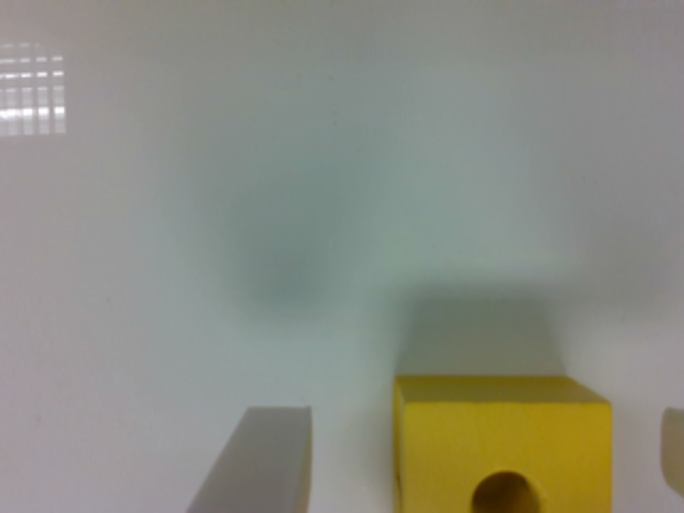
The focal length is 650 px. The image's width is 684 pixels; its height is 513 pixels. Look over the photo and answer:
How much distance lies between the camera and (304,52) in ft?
0.610

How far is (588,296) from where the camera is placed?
18.6 cm

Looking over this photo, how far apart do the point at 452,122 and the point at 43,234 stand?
12.0cm

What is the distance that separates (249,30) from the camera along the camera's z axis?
186mm

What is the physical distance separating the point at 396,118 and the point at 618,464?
116 millimetres

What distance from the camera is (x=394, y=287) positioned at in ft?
0.612

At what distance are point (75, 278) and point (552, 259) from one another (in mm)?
135

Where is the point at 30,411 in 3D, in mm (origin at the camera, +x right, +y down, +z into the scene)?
(-89, 44, 188)

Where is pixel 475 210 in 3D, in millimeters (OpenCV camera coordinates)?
(37, -13, 186)

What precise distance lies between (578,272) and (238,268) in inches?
3.79

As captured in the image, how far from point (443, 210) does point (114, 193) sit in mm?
94

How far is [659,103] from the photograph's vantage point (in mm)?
185

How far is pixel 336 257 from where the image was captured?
0.612ft

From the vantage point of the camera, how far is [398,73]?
0.609 ft

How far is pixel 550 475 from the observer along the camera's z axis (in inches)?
6.19

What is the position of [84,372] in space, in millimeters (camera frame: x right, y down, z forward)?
(-74, 34, 188)

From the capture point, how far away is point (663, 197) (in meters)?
0.186

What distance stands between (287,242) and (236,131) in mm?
35
